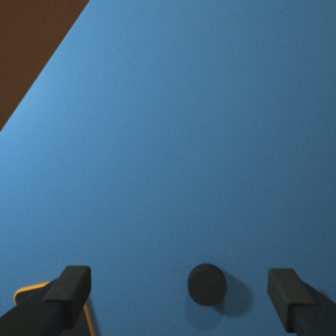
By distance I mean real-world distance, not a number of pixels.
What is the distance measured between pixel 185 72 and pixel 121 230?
0.592 ft

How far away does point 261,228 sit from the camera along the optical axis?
40.5cm

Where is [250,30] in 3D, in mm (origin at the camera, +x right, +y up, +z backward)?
(83, 140, -384)

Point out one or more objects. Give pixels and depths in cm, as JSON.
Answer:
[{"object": "cap", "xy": [206, 284], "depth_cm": 39.5}]

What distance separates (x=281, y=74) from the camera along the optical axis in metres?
0.387

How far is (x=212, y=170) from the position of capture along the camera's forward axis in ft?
1.311

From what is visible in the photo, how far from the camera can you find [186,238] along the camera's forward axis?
16.07 inches

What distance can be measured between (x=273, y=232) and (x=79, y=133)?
23.2 cm

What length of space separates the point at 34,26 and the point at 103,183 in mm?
789

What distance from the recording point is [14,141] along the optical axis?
40.2cm

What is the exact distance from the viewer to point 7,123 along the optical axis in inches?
15.76

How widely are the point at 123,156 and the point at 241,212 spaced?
139 millimetres

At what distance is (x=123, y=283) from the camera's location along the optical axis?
41.5 centimetres

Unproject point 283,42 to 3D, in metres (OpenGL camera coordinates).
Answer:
(0.118, 0.127, -0.384)

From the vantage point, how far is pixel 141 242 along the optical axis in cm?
41.0
